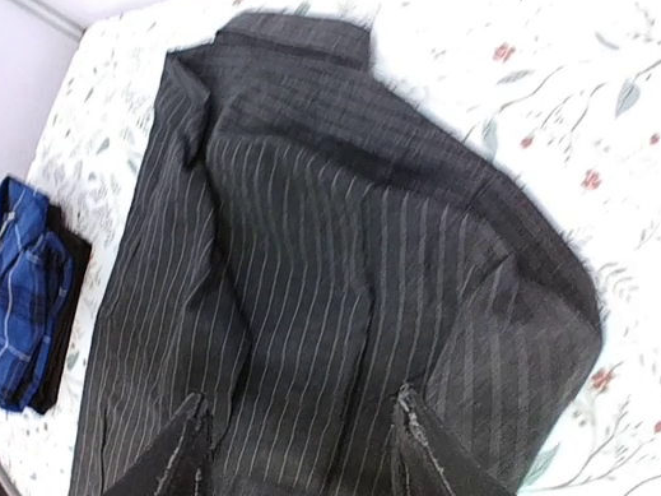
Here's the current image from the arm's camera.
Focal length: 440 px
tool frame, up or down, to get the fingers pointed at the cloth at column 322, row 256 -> down
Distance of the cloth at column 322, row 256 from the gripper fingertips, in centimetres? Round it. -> 18
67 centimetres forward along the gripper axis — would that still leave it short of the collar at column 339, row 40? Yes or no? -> no
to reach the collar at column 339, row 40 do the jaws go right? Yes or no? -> yes
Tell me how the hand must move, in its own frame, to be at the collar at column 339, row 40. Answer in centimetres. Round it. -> right 3, up 5 and forward 27
